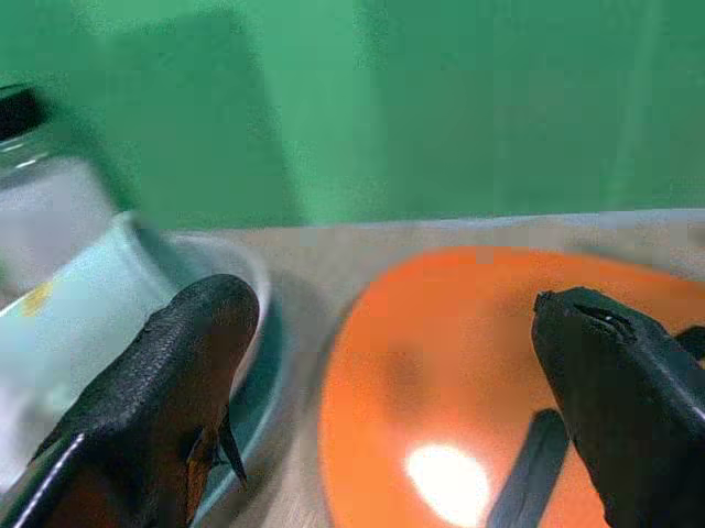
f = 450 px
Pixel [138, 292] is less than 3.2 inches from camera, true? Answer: Nope
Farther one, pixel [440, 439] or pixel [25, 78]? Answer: pixel [25, 78]
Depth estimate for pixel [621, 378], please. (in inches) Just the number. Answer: 2.7
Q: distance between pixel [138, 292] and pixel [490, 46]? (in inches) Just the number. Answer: 9.4
